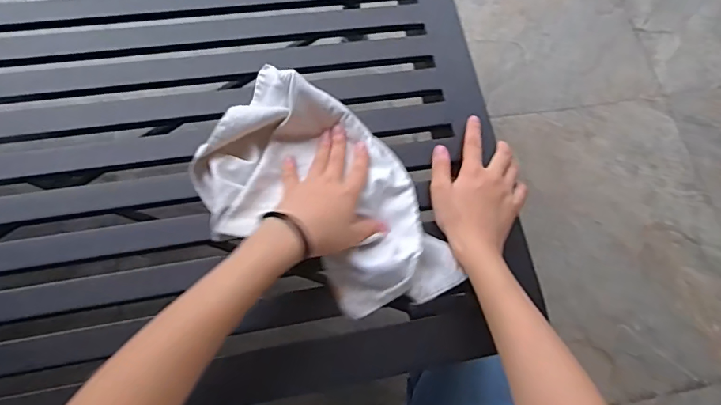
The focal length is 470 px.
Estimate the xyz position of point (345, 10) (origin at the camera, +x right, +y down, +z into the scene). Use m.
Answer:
(-0.019, -0.255, 0.619)

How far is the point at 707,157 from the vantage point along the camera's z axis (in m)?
0.997

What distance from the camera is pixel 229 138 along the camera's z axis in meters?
0.474

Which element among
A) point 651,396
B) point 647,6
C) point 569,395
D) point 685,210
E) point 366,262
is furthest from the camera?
point 647,6

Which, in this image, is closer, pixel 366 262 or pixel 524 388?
pixel 524 388

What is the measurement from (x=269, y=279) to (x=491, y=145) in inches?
11.64

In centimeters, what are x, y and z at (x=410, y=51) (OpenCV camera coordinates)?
(6.3, -18.8, 58.0)

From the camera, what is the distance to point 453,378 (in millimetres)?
582

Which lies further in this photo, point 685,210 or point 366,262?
point 685,210

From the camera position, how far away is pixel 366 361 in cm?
47.4

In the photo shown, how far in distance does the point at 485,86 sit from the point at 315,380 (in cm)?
76.4

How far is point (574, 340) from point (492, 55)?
0.615 m

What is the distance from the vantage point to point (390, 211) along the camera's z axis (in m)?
0.491

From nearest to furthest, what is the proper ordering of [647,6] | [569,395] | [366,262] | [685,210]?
[569,395], [366,262], [685,210], [647,6]

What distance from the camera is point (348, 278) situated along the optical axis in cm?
46.0

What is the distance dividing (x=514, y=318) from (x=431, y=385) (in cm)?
25.2

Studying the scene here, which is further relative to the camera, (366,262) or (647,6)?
(647,6)

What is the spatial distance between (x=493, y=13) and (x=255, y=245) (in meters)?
0.886

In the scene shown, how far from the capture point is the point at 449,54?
0.574 m

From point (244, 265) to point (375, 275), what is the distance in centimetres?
13.1

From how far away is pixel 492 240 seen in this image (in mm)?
468

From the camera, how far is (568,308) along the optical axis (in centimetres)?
90.8

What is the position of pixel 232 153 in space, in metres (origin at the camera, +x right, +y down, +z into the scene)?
(-0.136, -0.053, 0.494)
